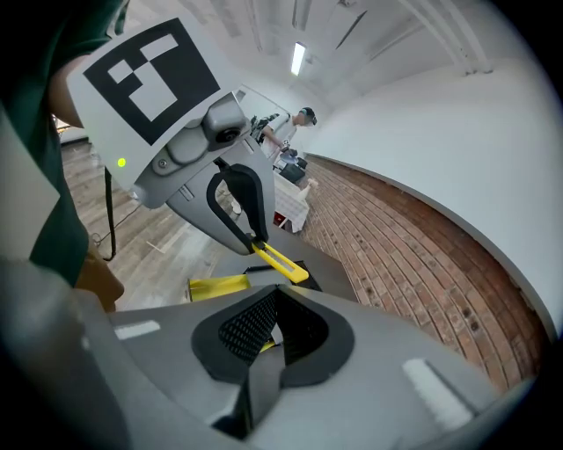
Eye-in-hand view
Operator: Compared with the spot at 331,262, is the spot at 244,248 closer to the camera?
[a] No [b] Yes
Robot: [b] Yes
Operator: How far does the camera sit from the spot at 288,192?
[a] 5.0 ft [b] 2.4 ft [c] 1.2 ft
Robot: [a] 5.0 ft
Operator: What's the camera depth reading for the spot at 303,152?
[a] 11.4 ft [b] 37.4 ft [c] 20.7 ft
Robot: [a] 11.4 ft
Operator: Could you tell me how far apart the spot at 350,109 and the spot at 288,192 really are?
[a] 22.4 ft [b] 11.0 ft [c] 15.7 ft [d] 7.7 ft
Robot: [d] 7.7 ft
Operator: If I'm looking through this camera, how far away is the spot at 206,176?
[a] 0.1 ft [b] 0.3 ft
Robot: [b] 0.3 ft
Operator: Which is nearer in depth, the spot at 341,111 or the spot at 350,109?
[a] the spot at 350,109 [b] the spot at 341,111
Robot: [a] the spot at 350,109
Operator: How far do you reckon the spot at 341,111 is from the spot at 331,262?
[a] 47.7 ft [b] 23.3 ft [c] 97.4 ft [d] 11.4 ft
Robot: [d] 11.4 ft
